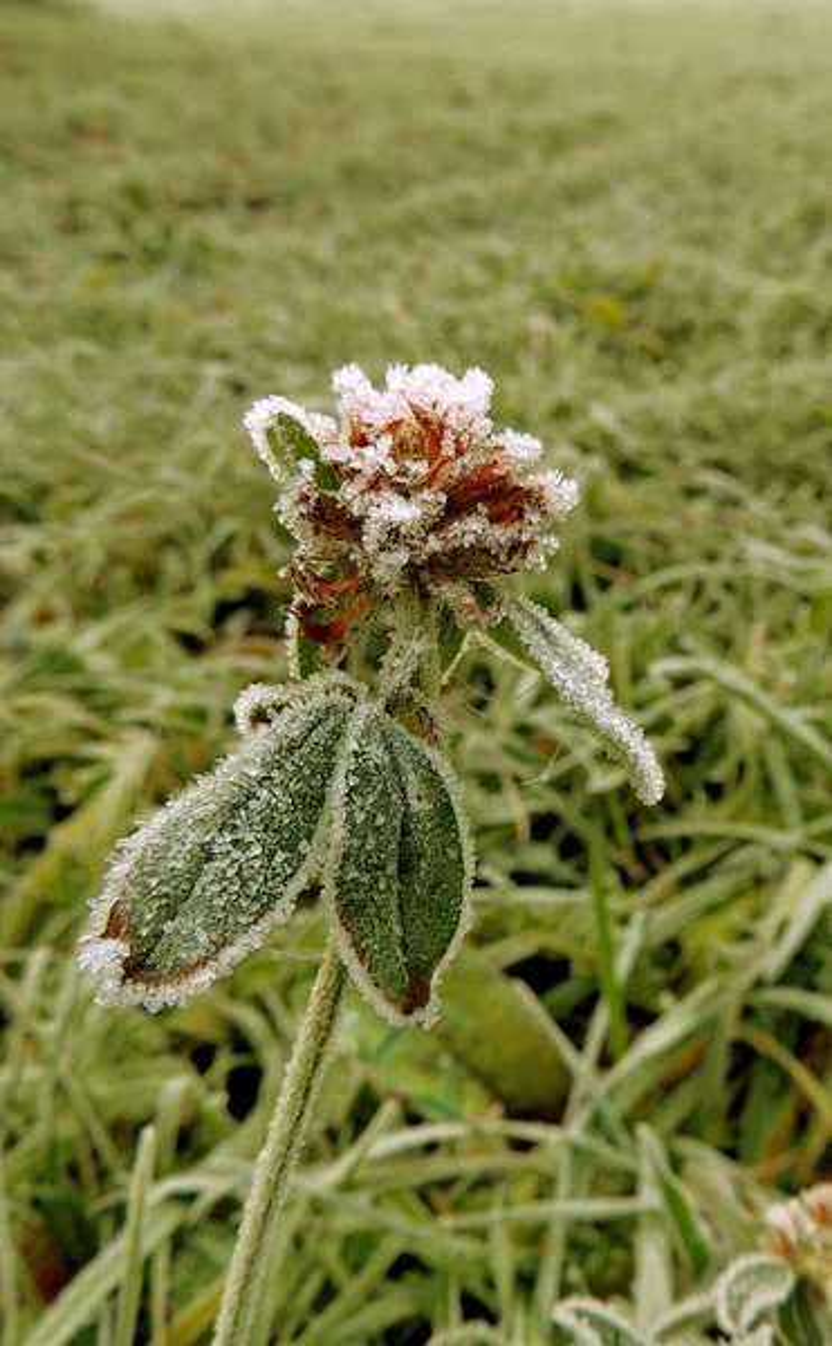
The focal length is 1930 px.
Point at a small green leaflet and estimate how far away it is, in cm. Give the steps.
Location: (398, 867)
Endpoints: (380, 710), (407, 1021)
Apparent size = sqrt((407 - 380)^2 + (1021 - 710)^2) = 312 px
True size ≈ 2.4 cm
Depth = focal length * true size / apparent size = 1930 * 2.4 / 312 = 14.8 cm
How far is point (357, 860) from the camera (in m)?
0.147
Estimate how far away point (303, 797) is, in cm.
14.8
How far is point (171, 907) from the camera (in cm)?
14.5
